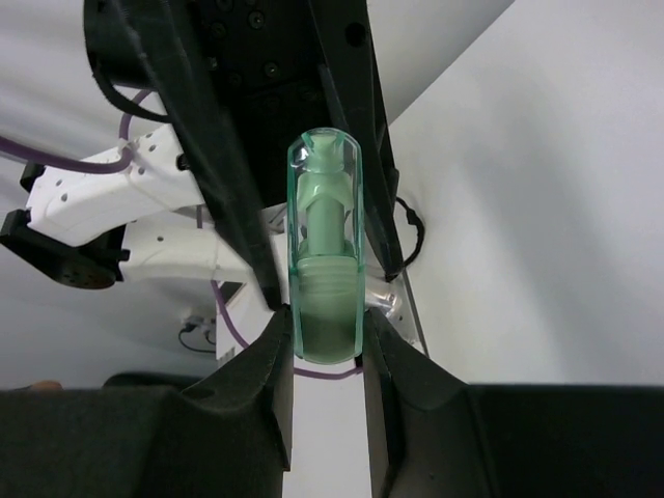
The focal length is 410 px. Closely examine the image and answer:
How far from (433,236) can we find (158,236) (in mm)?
348

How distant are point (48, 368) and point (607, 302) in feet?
6.32

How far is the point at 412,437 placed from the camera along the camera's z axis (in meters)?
0.06

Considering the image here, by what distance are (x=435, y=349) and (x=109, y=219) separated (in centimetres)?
39.1

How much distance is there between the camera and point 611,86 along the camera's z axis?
0.42m

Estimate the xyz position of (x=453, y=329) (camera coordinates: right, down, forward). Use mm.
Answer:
(139, 92, 497)

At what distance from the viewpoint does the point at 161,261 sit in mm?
447

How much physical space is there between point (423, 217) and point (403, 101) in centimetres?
29.7

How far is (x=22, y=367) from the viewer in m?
1.57

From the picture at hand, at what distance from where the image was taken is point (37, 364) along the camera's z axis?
1.58 m

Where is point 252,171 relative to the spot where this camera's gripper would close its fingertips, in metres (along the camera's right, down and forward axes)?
(-0.036, -0.058, 0.034)

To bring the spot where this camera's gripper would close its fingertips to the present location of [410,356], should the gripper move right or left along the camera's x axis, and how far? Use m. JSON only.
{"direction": "right", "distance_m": 0.019}

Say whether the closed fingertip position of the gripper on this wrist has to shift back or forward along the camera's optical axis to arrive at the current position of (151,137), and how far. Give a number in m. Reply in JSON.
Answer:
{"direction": "forward", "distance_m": 0.187}

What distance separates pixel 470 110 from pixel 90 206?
482 mm

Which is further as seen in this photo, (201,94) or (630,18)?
(630,18)

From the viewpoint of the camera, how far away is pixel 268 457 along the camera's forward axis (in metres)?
0.07

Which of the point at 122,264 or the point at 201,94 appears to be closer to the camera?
the point at 201,94

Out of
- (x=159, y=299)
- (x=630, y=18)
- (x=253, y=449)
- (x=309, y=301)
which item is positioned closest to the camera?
(x=253, y=449)

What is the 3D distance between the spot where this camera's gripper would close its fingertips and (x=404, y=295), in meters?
0.43

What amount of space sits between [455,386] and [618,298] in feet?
1.22

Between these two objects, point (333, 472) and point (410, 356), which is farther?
point (333, 472)

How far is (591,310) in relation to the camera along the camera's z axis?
383 millimetres

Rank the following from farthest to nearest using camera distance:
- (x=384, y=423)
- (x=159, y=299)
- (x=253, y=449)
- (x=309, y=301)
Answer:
1. (x=159, y=299)
2. (x=309, y=301)
3. (x=384, y=423)
4. (x=253, y=449)

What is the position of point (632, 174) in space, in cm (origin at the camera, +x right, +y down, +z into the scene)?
(27.9, -7.6, 38.5)

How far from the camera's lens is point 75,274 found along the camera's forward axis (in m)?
0.43

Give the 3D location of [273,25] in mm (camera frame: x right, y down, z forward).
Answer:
(-25, -87, 154)

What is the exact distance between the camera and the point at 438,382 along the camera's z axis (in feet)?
0.26
